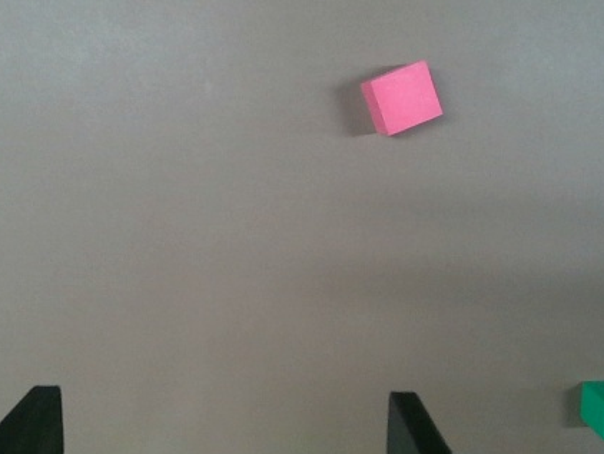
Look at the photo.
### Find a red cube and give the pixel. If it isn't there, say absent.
[401, 98]

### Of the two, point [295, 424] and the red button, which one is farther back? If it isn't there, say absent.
absent

